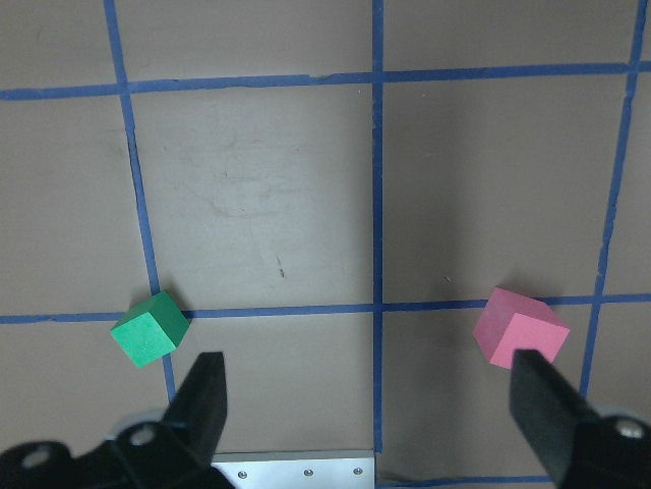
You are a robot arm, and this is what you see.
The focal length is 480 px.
1. Which object lies further away from the lens, the point at (62, 21) or the point at (627, 236)?
point at (627, 236)
2. what depth is the point at (236, 118) at
Use metres. Leave out the unit.
0.454
3. From the camera, how far is the point at (343, 222) in metres? Leave out the unit.
0.487
4. I need to know if the point at (174, 108) is closer than 0.3 m to the camera. Answer yes or no.
no
5. At what distance from the camera does the point at (595, 402) appear in metres? Leave out the unit.
0.559
6. What's the depth to the point at (366, 71) in metres? Leave out the unit.
0.441
